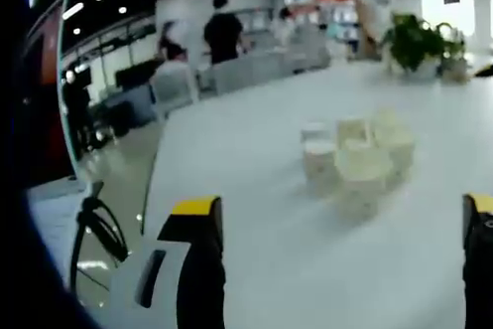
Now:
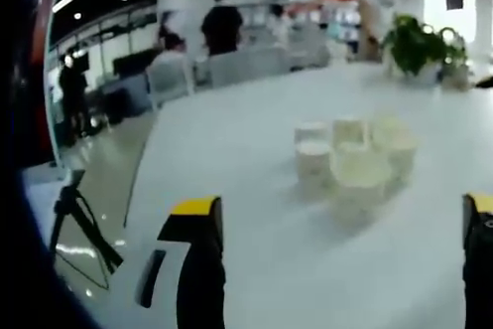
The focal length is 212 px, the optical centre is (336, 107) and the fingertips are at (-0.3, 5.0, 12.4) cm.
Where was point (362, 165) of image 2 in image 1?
[365, 161]
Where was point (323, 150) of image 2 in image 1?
[328, 149]
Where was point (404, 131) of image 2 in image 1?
[404, 127]
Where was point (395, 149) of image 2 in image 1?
[395, 145]
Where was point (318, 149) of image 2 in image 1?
[323, 148]
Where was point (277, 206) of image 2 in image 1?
[283, 205]
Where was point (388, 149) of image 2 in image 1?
[389, 145]
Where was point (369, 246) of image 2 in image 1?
[373, 238]
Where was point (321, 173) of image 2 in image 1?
[327, 170]
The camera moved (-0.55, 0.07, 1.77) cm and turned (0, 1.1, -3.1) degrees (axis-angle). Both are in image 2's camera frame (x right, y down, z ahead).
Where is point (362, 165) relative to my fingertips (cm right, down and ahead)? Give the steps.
In image 1: (365, 161)
Lens distortion: small
Without the rotation = (365, 161) rotated by (0, -1.1, 3.1) degrees = (358, 162)
Shift in x = 358 - 362 = -4 px, too small to triangulate
Estimated depth ~ 27.1 cm
Right of the camera ~ 3.5 cm
Down from the camera ~ 7.6 cm
Offset = (right, down, depth) - fingertips = (3.5, 7.6, 27.1) - (-0.3, 5.0, 12.4) = (3.8, 2.6, 14.7) cm
Is that point where the fingertips would close? no
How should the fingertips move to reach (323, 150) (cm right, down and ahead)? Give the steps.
In image 1: (328, 149)
Lens distortion: small
Without the rotation = (328, 149) rotated by (0, -1.1, 3.1) degrees = (322, 148)
Shift in y = 148 - 150 = -2 px, too small to triangulate
Estimated depth ~ 29.5 cm
Right of the camera = (x - centre x) * depth / focal length = (323 - 336) * 29.5 / 212 = -1.8 cm
Down from the camera = (y - centre y) * depth / focal length = (150 - 107) * 29.5 / 212 = 6.0 cm
Offset = (right, down, depth) - fingertips = (-1.8, 6.0, 29.5) - (-0.3, 5.0, 12.4) = (-1.5, 1.0, 17.1) cm
Is that point where the fingertips would close? no
